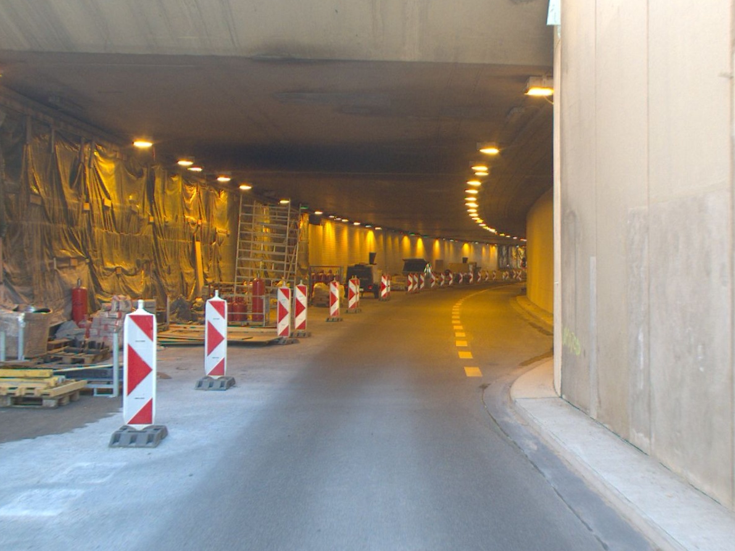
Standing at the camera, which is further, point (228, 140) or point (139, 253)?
point (139, 253)

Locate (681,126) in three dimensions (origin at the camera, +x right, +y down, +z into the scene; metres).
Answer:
(2.34, -1.06, 7.42)

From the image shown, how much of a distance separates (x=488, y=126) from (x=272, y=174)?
12.9 meters

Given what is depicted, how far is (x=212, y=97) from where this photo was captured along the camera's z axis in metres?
17.9

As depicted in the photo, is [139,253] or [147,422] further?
[139,253]

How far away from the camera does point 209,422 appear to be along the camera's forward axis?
421 inches

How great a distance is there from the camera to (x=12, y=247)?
17697 mm

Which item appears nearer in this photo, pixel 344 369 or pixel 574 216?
pixel 574 216

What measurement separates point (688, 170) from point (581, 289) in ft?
13.1

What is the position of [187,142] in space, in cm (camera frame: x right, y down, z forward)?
(-441, -310, 2456)

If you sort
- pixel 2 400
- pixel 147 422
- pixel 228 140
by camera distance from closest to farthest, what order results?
pixel 147 422
pixel 2 400
pixel 228 140

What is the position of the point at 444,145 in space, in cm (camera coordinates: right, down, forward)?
(187, -299, 2421)

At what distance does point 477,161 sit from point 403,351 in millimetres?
8567

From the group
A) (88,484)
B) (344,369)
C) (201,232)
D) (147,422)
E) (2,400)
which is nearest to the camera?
(88,484)

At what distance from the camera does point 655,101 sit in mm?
8233

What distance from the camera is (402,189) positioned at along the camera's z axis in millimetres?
37924

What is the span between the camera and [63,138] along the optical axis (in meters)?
20.3

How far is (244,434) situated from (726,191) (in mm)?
5377

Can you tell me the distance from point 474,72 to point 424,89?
54.1 inches

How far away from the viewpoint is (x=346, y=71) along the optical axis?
15324mm

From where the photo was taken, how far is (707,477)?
22.9 ft

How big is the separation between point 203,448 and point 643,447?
398cm

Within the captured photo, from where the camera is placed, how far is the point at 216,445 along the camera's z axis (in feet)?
30.5
